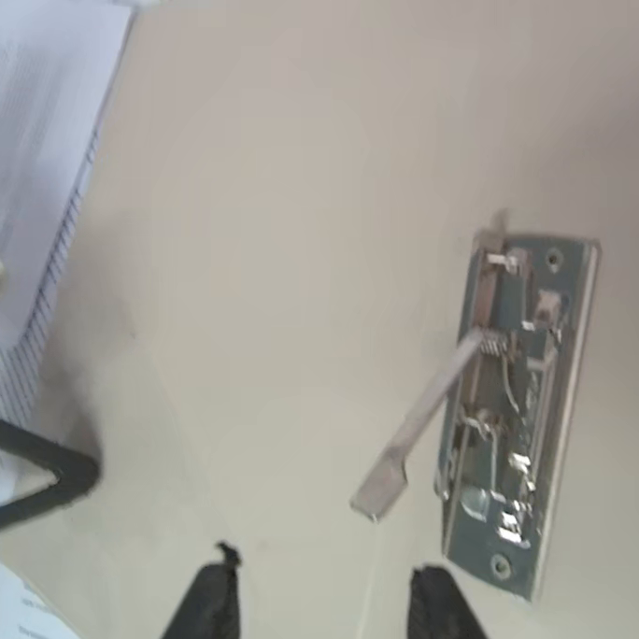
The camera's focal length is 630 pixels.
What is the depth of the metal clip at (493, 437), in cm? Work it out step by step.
True size: about 10.1 cm
Opposite edges: (442, 546), (587, 241)
Size in pixels = sqrt((587 - 442)^2 + (546 - 241)^2) = 338 px
Depth = focal length * true size / size in pixels = 630 * 10.1 / 338 = 18.8 cm
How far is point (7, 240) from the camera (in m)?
0.422
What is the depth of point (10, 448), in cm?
29.4
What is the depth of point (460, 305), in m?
0.213
